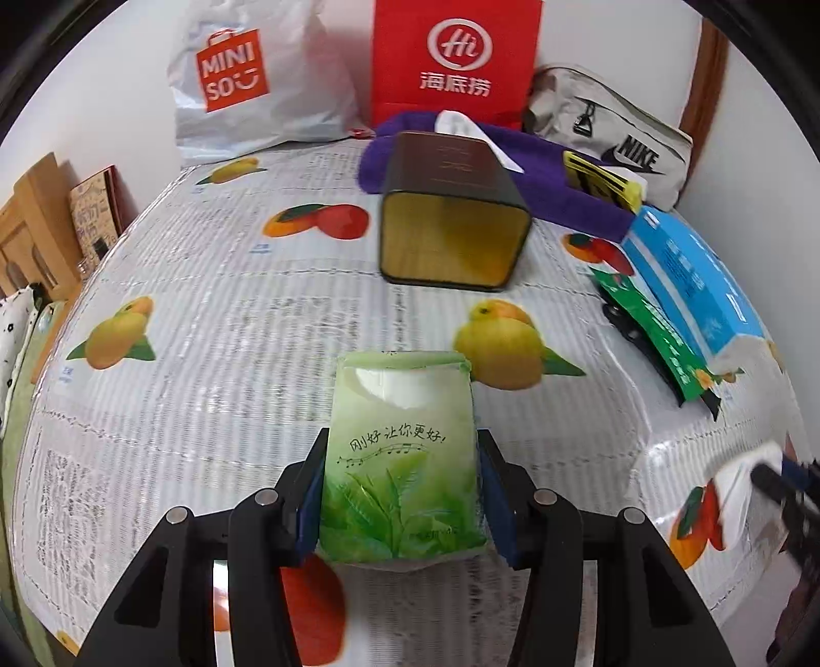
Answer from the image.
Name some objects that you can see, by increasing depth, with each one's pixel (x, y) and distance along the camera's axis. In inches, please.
green snack packet: [401, 480], 3.6 in
black and gold box: [452, 215], 5.7 in
purple fabric bin: [543, 186], 9.0 in
yellow packet: [595, 180], 10.1 in

